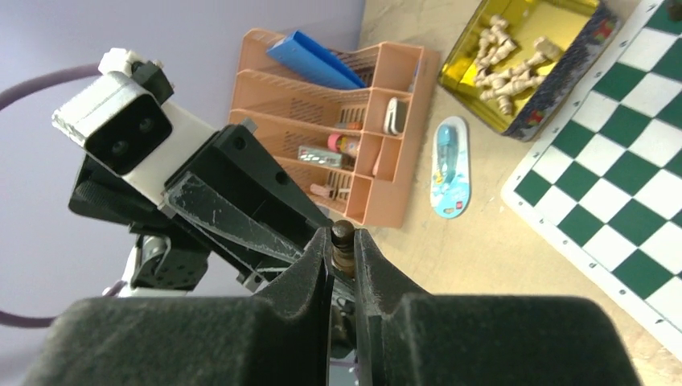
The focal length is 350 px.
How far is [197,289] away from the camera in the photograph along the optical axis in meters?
0.799

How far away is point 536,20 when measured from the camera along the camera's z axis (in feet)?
1.549

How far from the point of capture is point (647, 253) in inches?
13.55

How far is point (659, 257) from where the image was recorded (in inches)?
13.23

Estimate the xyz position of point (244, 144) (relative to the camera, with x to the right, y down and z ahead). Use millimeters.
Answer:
(-63, -33, 213)

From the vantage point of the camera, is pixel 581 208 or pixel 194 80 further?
pixel 194 80

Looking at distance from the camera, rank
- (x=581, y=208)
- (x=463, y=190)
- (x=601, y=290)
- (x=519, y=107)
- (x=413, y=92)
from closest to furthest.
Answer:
(x=601, y=290), (x=581, y=208), (x=519, y=107), (x=463, y=190), (x=413, y=92)

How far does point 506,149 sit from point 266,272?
1.305 ft

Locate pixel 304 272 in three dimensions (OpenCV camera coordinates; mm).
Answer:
(-12, 20, 94)

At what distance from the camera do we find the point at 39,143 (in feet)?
2.036

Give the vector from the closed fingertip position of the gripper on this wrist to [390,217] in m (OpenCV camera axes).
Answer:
(0.080, 0.019, 0.493)

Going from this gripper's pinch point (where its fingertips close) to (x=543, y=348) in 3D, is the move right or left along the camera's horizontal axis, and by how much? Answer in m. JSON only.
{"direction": "right", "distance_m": 0.019}

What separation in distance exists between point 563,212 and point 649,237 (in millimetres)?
86

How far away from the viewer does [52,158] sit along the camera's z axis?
0.632 m

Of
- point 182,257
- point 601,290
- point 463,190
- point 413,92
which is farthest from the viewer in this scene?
point 413,92

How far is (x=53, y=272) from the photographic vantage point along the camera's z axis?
2.160 feet

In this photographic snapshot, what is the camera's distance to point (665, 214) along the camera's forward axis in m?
0.336

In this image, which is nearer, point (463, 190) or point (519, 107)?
point (519, 107)

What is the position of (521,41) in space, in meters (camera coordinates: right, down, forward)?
(0.245, -0.221, 0.487)

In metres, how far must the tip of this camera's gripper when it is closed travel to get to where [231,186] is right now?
0.103

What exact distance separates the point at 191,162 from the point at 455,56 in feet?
1.527

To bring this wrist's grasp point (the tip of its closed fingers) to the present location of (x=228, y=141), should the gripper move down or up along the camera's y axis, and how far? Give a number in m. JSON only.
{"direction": "up", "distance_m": 0.049}

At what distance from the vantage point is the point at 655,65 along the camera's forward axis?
0.356m

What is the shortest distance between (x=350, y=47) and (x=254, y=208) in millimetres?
789

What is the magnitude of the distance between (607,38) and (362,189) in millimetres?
412

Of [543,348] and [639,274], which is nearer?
[543,348]

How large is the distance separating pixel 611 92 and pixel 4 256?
38.10 inches
